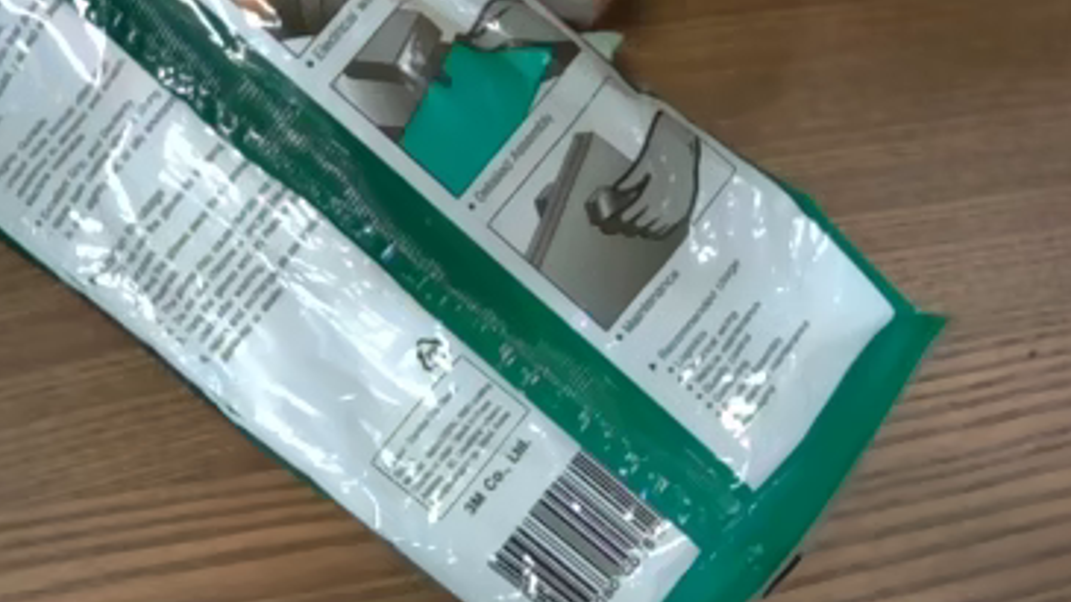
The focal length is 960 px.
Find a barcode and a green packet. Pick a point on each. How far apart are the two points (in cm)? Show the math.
Barcode: pixel (576, 544), depth ≈ 23.0 cm
Green packet: pixel (553, 336), depth ≈ 22.4 cm
Gap across the image ≈ 5.1 cm
Depth gap = 23.0 − 22.4 = 0.6 cm
Total distance = √(gap across the image² + depth gap²) = √(5.1² + 0.6²) = 5.1 cm
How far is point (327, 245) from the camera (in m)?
0.218
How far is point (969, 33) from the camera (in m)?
0.291
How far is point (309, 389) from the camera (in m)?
0.223
